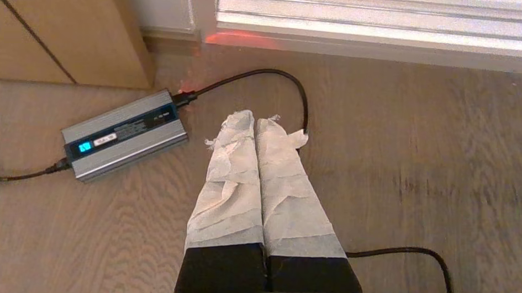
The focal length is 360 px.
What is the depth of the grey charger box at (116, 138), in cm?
68.9
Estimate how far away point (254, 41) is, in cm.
80.7
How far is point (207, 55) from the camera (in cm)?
82.1
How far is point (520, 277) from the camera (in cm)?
67.4
